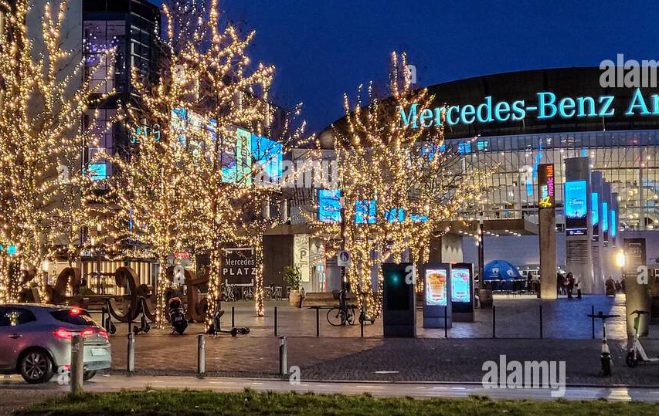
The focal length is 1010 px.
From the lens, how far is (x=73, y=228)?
39.7 metres

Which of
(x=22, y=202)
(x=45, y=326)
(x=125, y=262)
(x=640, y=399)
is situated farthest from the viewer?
(x=125, y=262)

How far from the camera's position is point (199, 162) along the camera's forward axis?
121 feet

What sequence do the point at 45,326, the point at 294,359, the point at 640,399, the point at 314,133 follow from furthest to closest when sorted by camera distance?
the point at 314,133 > the point at 294,359 > the point at 45,326 > the point at 640,399

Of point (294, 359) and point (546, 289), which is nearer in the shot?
point (294, 359)

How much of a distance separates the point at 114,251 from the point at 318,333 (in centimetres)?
1690

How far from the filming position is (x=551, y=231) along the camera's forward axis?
6803cm

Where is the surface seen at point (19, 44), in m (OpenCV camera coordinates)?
(-11.93, -6.31, 38.65)

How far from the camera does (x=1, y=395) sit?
16041 millimetres

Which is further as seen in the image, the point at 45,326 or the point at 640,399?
the point at 45,326

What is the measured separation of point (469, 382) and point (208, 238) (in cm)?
1868

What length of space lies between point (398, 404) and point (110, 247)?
99.5 feet

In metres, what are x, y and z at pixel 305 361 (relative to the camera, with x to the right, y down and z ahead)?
(-0.55, 3.55, 23.36)

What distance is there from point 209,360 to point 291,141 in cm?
2411

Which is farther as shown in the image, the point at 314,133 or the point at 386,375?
the point at 314,133

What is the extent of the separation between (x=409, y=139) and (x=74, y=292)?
693 inches

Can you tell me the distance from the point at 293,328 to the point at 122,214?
8358mm

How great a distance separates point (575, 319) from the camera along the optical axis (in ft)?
131

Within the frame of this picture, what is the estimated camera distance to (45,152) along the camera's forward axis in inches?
1438

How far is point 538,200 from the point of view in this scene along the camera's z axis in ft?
227

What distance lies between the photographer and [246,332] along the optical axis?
32508 millimetres

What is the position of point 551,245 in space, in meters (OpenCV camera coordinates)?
(14.75, 2.52, 67.89)

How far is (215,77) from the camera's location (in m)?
38.0
